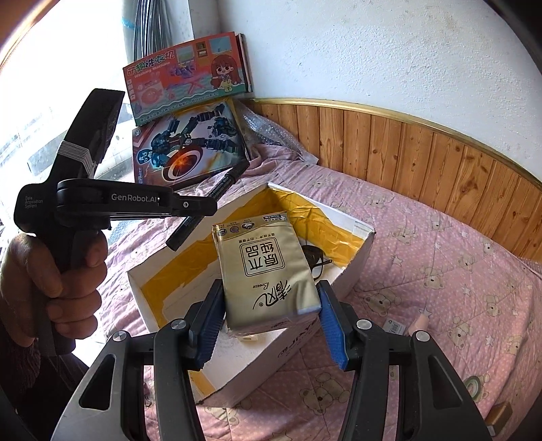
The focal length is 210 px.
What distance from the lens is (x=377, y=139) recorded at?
49.7 centimetres

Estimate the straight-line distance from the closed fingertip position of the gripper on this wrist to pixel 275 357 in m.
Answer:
0.120

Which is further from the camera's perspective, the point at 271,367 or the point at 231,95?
the point at 231,95

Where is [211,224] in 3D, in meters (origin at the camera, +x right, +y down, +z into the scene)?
(-0.102, -0.010, 0.350)

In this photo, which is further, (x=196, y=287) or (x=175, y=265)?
(x=196, y=287)

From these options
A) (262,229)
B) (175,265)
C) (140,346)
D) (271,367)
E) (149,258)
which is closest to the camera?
(140,346)

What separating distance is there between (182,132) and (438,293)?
0.899 m

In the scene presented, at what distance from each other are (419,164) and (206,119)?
2.409ft

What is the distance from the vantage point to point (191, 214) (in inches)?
7.05

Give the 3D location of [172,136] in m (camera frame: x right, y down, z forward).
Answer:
(-0.374, -0.355, 0.670)

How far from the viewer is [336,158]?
2.116 ft

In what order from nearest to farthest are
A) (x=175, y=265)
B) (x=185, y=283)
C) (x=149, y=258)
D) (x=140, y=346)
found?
(x=140, y=346) < (x=149, y=258) < (x=175, y=265) < (x=185, y=283)

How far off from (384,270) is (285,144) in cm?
56.6

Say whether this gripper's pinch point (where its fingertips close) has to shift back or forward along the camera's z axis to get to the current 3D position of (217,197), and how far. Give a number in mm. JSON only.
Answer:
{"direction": "forward", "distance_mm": 81}

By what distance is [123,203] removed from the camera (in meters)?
0.103

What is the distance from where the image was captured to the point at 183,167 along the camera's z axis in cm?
66.7

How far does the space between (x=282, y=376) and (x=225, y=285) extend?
0.725ft

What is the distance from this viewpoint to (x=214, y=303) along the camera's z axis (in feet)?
0.311

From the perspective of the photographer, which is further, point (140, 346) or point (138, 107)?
point (138, 107)

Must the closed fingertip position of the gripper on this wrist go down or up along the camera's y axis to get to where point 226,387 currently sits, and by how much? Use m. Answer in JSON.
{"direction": "down", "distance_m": 0.104}

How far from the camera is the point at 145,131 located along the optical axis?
26.00 inches

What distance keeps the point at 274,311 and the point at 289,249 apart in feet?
0.126

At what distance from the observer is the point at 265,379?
230 mm

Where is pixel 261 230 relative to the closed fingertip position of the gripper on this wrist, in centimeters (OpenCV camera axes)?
(-0.7, -3.6, 0.4)

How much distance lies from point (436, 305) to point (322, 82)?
650 millimetres

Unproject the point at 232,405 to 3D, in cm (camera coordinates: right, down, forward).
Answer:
(-5.1, 22.9, 19.8)

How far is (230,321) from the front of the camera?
101mm
